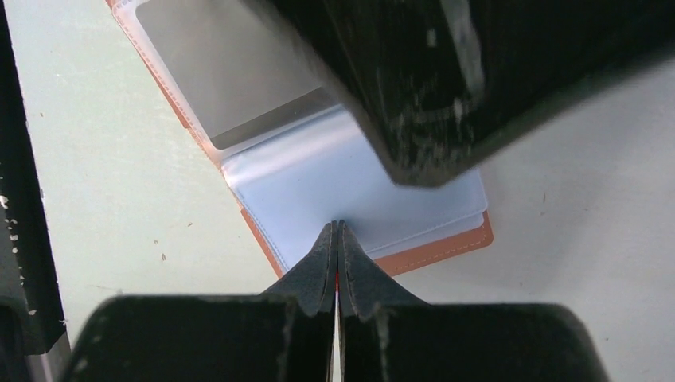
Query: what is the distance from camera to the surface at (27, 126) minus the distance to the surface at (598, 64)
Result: 10.1 cm
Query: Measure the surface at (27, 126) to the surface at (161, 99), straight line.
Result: 6.1 cm
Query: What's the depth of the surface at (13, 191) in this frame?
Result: 15.6 cm
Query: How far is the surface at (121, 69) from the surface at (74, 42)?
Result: 1.9 cm
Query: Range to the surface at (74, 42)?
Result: 13.0 cm
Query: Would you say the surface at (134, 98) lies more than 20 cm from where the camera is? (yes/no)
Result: No
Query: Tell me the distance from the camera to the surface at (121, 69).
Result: 13.4 cm
